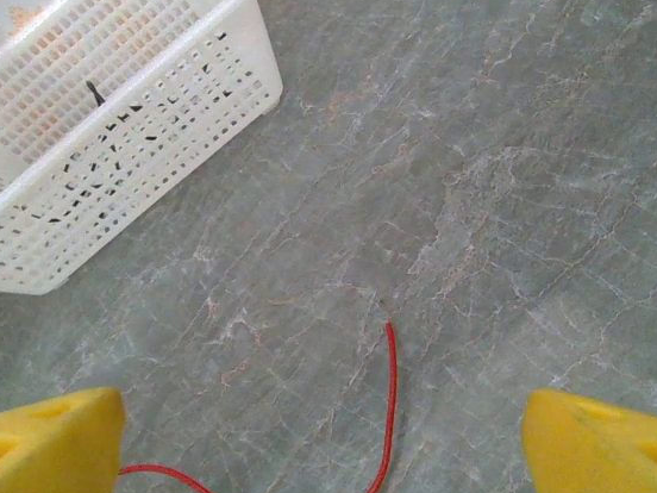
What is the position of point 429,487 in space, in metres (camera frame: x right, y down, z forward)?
(0.045, 0.107, 0.208)

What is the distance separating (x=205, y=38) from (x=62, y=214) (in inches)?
6.44

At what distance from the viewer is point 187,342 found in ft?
1.010

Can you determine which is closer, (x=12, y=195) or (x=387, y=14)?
(x=12, y=195)

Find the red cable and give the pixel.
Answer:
(392, 413)

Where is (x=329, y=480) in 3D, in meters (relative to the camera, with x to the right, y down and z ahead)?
(0.000, 0.114, 0.228)

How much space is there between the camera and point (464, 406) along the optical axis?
0.217m

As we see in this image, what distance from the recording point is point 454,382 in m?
0.224

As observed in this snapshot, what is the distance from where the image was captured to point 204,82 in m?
0.316

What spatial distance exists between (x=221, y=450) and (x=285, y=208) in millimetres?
157

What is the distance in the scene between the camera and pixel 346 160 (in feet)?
1.057

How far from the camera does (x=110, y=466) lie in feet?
0.291

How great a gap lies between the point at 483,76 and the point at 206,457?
29.0cm

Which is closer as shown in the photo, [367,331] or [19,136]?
[367,331]

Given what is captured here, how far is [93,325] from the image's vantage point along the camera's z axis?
14.03 inches

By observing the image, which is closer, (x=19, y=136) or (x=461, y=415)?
(x=461, y=415)

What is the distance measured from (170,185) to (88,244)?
0.269 feet

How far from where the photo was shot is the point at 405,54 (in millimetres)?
348
